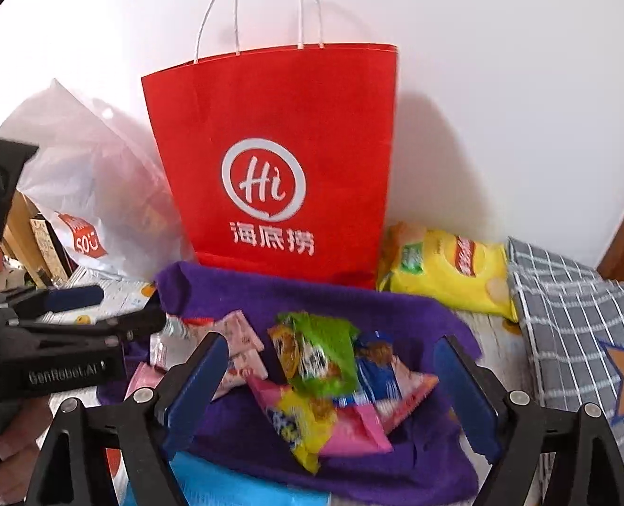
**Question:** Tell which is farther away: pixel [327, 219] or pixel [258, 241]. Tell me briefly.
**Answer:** Pixel [258, 241] is deeper.

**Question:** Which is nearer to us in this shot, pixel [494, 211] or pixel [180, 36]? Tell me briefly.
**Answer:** Pixel [180, 36] is in front.

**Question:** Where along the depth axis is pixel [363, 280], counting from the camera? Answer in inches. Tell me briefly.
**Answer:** 12.1 in.

